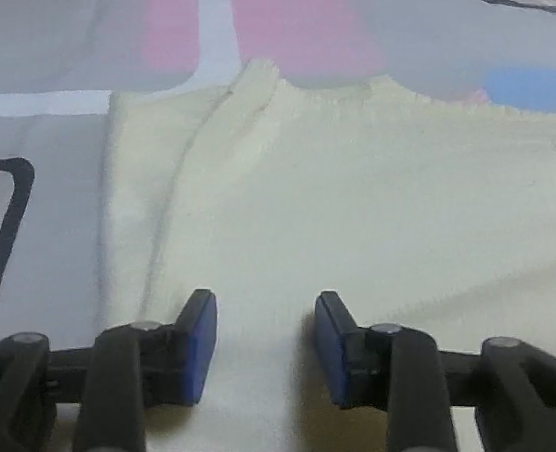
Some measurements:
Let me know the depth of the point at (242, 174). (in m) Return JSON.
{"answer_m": 0.226}

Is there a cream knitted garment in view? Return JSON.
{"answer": true}

